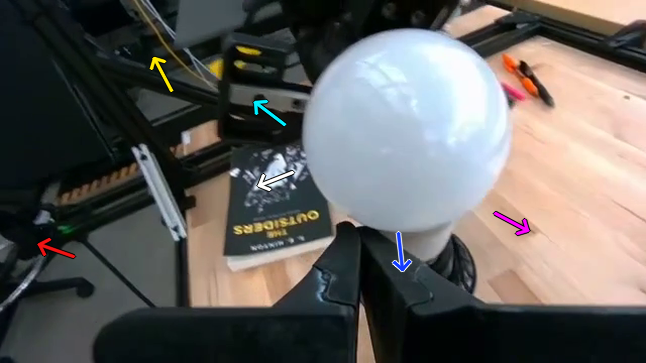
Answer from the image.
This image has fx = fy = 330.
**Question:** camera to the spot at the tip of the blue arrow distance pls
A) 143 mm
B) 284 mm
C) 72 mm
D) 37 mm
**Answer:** C

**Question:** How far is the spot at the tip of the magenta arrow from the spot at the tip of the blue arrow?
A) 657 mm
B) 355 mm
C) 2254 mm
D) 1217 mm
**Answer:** B

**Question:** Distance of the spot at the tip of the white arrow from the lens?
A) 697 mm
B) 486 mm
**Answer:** B

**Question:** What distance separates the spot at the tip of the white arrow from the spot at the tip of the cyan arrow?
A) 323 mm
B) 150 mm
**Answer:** A

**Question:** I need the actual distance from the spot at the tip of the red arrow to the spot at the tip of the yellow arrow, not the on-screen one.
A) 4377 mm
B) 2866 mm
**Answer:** B

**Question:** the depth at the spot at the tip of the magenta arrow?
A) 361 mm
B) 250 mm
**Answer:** A

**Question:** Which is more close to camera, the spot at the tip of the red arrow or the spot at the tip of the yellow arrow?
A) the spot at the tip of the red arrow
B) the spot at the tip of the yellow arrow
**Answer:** A

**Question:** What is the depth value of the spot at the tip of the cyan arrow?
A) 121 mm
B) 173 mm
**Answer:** B

